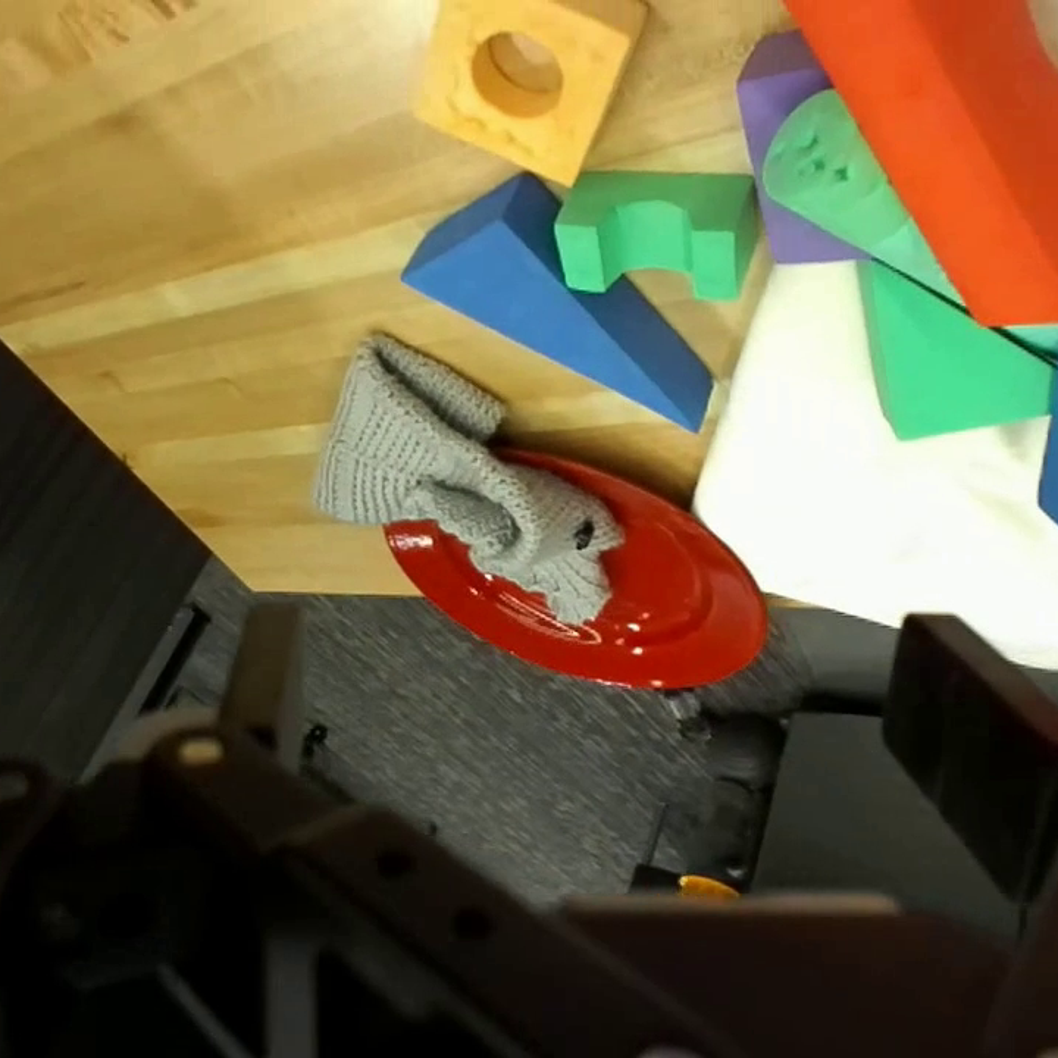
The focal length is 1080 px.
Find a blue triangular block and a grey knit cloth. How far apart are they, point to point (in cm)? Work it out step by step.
Blue triangular block: at (556, 316), depth ≈ 51.0 cm
Grey knit cloth: at (401, 440), depth ≈ 64.3 cm
Difference in the image plane ≈ 8.7 cm
Depth difference = 64.3 - 51.0 = 13.3 cm
Distance = √(difference in the image plane² + depth difference²) = √(8.7² + 13.3²) = 15.9 cm
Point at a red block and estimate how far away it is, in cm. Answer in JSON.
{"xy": [1004, 191], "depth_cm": 31.0}
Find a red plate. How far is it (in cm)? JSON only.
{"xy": [694, 604], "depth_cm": 72.2}
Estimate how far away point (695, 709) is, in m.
3.166
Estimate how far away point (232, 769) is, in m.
0.110
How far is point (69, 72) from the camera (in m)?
0.565
